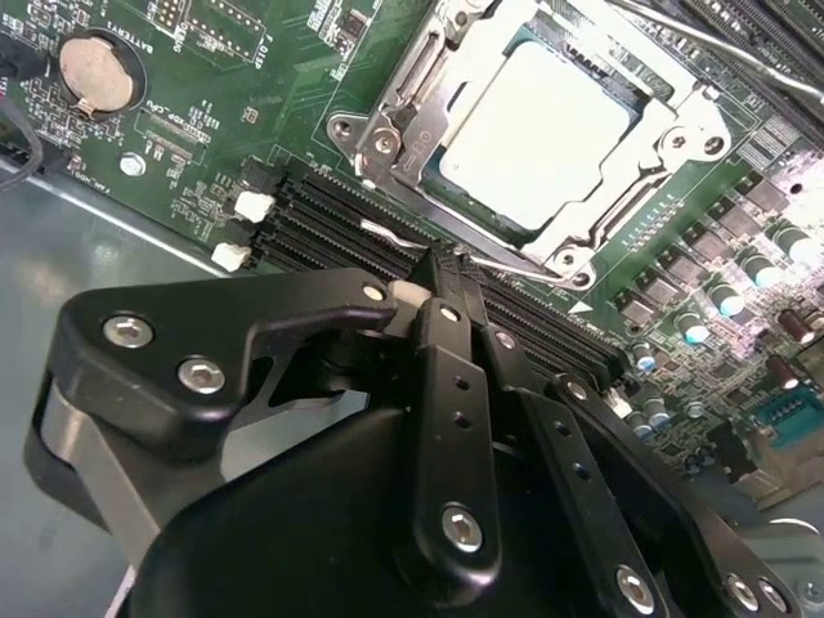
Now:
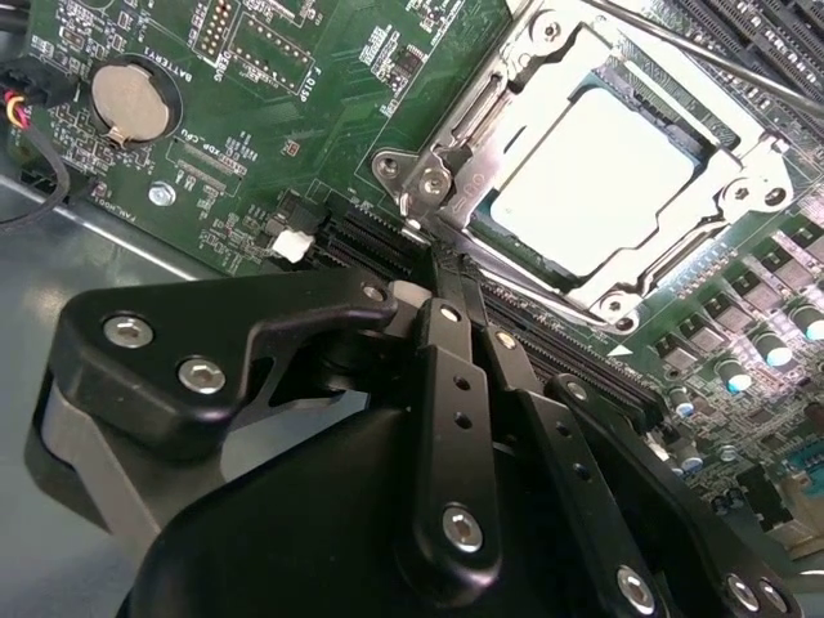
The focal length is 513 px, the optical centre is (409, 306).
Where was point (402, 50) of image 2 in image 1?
[346, 15]
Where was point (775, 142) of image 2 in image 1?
[706, 89]
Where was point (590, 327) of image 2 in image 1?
[548, 284]
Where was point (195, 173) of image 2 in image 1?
[162, 142]
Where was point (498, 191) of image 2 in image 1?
[445, 147]
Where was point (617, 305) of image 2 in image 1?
[570, 259]
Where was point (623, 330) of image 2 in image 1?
[581, 285]
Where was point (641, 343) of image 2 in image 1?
[600, 298]
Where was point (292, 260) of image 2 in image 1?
[255, 221]
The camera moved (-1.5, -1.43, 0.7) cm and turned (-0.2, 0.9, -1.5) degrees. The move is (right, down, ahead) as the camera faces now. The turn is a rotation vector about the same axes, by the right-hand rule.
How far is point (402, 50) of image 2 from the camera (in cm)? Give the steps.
In image 1: (346, 15)
Lens distortion: small
Without the rotation = (346, 15) rotated by (0.2, -0.9, 1.5) degrees = (345, 10)
Disparity in x = 345 - 402 = -57 px
Pixels from centre = 345 - 409 = -64 px
Depth = (focal length * move right - pixels from centre * move ahead) / disparity = (513 * (-1.5) - (-64) * 0.7) / (-57) = (-769.5 - (-44.8)) / (-57) = -724.7 / (-57) = 12.7 cm
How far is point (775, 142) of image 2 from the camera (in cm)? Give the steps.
In image 1: (706, 89)
Lens distortion: small
Without the rotation = (706, 89) rotated by (0.2, -0.9, 1.5) degrees = (701, 97)
Disparity in x = 701 - 775 = -74 px
Pixels from centre = 701 - 409 = 292 px
Depth = (focal length * move right - pixels from centre * move ahead) / disparity = (513 * (-1.5) - 292 * 0.7) / (-74) = (-769.5 - 204.4) / (-74) = -973.9 / (-74) = 13.2 cm
